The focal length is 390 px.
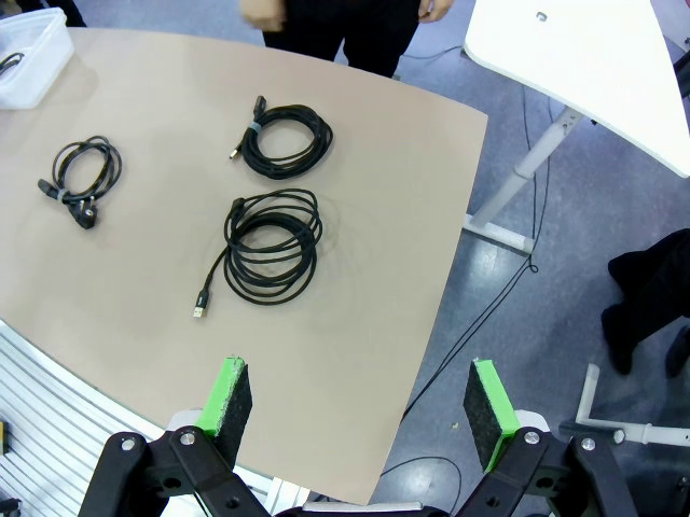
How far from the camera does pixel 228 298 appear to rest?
0.478m

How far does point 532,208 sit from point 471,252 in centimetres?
36.9

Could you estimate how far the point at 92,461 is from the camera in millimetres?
531

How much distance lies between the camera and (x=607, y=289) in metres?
1.445

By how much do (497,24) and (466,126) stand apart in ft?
1.073

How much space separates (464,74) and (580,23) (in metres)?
1.094

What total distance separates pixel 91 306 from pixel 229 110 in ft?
1.178

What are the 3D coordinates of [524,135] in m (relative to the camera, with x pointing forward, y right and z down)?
(1.634, 0.842, -0.631)

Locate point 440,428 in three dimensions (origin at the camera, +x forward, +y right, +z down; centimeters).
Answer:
(129.8, 34.0, 57.6)

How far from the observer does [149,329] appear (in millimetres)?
462

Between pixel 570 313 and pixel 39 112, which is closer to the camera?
pixel 39 112

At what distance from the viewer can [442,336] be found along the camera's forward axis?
1387 millimetres

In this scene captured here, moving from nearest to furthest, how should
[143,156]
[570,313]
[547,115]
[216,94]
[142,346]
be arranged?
[142,346] → [143,156] → [216,94] → [570,313] → [547,115]

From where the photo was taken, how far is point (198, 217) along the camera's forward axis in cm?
50.5

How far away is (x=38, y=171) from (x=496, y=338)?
4.845 ft

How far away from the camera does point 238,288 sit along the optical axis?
48.1 cm

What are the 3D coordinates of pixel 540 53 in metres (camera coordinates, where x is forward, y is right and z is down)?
(0.639, 0.397, -0.439)

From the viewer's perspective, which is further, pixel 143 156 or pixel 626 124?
pixel 626 124

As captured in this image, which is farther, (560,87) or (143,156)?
(560,87)

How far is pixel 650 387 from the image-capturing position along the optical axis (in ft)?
4.362

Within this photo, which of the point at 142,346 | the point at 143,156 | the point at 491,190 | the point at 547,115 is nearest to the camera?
the point at 142,346

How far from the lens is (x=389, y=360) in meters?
0.466

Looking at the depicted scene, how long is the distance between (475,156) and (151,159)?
491mm
